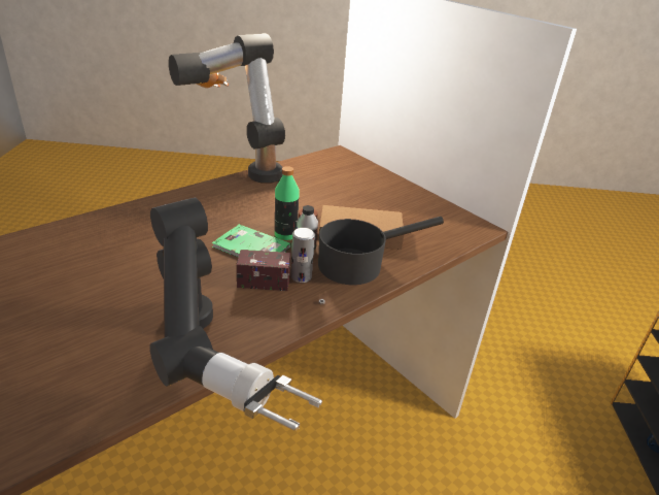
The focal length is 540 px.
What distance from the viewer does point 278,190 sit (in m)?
1.429

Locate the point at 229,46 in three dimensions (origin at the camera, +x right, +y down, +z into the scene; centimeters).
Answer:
(-30.5, -60.8, 162.5)

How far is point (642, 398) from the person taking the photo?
2.051 metres

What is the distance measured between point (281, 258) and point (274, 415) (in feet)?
1.748

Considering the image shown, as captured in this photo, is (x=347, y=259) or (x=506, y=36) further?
(x=506, y=36)

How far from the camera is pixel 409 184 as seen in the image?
1857 millimetres

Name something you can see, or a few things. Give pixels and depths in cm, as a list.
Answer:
- can (302,255): 128.8 cm
- pot (358,242): 146.6 cm
- book (248,241): 145.4 cm
- bottle (286,205): 144.0 cm

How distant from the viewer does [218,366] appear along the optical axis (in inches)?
34.81

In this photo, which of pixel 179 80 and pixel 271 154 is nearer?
pixel 179 80

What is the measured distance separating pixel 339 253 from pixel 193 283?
1.368ft

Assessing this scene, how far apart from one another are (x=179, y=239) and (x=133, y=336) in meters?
0.272

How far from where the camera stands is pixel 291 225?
147.9cm

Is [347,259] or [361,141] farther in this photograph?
[361,141]

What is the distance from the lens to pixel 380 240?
140.4 cm

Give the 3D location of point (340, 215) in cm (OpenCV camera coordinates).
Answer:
(3.1, -9.3, 153.9)

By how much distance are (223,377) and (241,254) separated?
1.564ft

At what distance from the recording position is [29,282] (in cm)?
126.7

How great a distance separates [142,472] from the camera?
5.909ft
